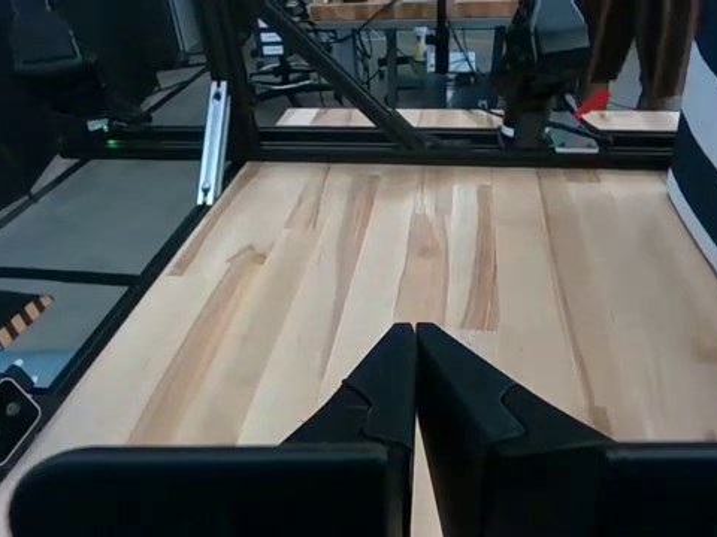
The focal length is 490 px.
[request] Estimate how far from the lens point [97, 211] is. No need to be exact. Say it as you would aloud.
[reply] Two thousand two hundred eighty-five millimetres.
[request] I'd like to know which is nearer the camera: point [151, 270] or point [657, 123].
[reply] Point [151, 270].
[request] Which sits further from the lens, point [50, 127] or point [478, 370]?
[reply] Point [50, 127].
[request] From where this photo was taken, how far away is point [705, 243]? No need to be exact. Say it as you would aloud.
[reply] Four hundred twenty-five millimetres.
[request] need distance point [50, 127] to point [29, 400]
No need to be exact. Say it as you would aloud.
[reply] Five hundred millimetres.
